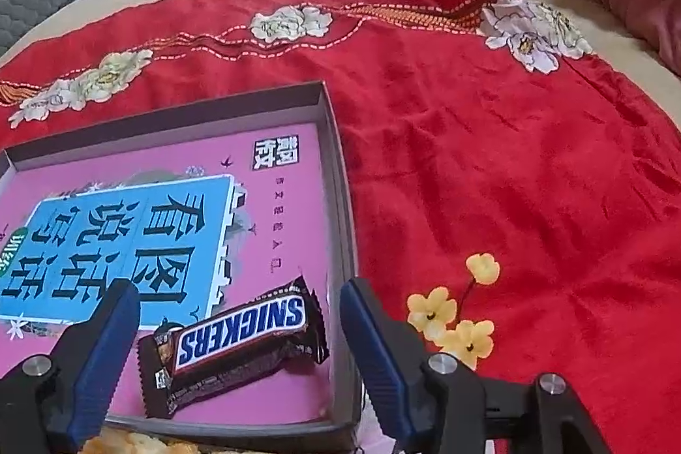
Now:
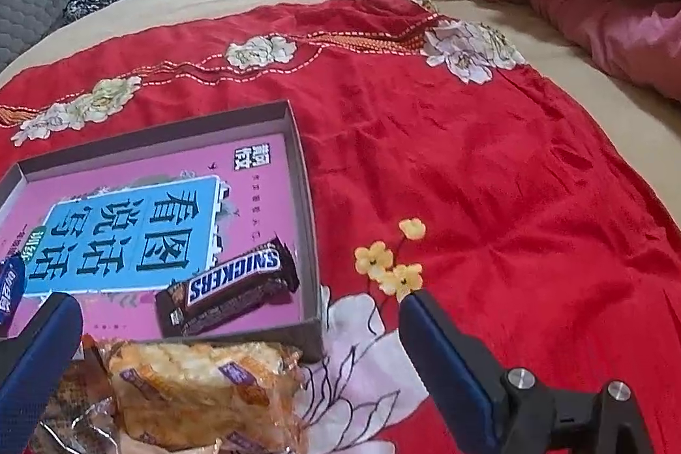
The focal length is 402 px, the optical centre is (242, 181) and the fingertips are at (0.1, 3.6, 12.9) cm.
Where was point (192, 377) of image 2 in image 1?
out of view
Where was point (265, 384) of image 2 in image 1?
out of view
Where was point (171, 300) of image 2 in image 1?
[157, 354]
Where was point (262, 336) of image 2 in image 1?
[271, 444]
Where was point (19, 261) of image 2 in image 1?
out of view
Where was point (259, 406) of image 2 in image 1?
out of view
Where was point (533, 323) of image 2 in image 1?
[621, 401]
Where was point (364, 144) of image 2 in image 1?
[419, 142]
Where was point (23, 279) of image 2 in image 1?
out of view
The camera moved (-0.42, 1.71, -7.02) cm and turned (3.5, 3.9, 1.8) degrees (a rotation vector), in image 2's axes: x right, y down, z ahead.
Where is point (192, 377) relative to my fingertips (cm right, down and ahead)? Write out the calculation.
Same point in image 1: out of view, so can't triangulate
Depth by eye ≈ 14.8 cm
Right of the camera ≈ -2.0 cm
Down from the camera ≈ 7.9 cm
From the fingertips = (right, down, depth) - fingertips = (-2.0, 7.9, 14.8) - (0.1, 3.6, 12.9) = (-2.1, 4.3, 1.9) cm
Between the fingers? no
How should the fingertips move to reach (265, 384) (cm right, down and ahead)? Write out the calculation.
Same point in image 1: out of view, so can't triangulate
Depth by eye ≈ 14.0 cm
Right of the camera ≈ 0.9 cm
Down from the camera ≈ 7.8 cm
From the fingertips = (right, down, depth) - fingertips = (0.9, 7.8, 14.0) - (0.1, 3.6, 12.9) = (0.8, 4.2, 1.1) cm
Between the fingers? no
